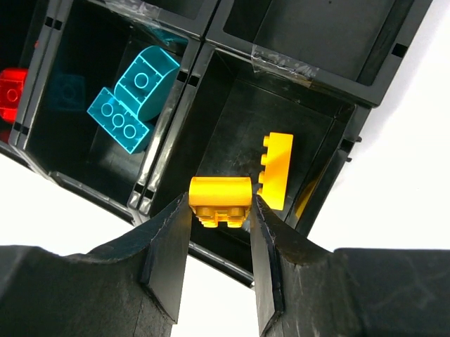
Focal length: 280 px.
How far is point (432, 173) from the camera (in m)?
0.234
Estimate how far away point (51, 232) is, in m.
0.320
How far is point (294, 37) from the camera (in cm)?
24.6
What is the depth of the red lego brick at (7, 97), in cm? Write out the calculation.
Physical size ≈ 5.5 cm
Edge pixels: (2, 117), (15, 68)
Size in the image = √((15 − 2)² + (117 − 68)²) = 51 px
Distance = focal length × physical size ÷ size in the image = 280 × 5.5 ÷ 51 = 30.2 cm
